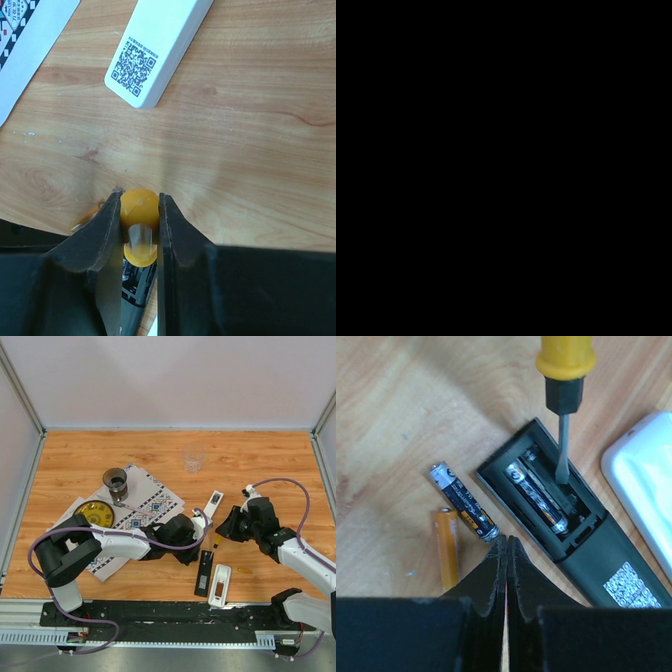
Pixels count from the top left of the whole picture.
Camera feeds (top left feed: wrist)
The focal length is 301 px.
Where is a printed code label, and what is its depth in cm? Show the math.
Pixel: (133, 67)
Opposite edges: (123, 86), (143, 47)
Size in the image = sqrt((143 - 123)**2 + (86 - 47)**2) = 44 px
Physical size ~ 2.7 cm
Distance from the camera = focal length * physical size / size in the image = 301 * 2.7 / 44 = 18.5 cm
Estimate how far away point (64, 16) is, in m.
0.23
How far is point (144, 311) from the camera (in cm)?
23.3
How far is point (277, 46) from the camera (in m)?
0.16
